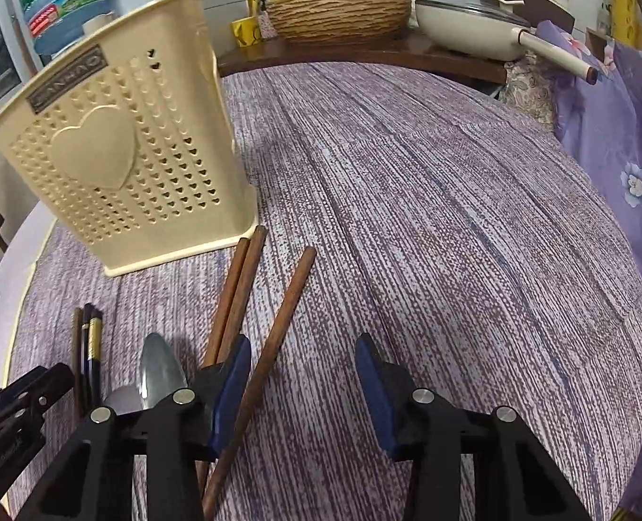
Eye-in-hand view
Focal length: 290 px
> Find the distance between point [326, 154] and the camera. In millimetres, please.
Close to 240 millimetres.
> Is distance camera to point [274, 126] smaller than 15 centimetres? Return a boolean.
False
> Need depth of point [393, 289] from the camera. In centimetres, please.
15.4 centimetres or so.
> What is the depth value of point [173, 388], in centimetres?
About 11.5 centimetres.
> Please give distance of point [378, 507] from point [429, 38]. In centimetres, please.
roughly 76.8 centimetres
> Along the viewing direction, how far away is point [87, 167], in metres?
0.113 metres, roughly.
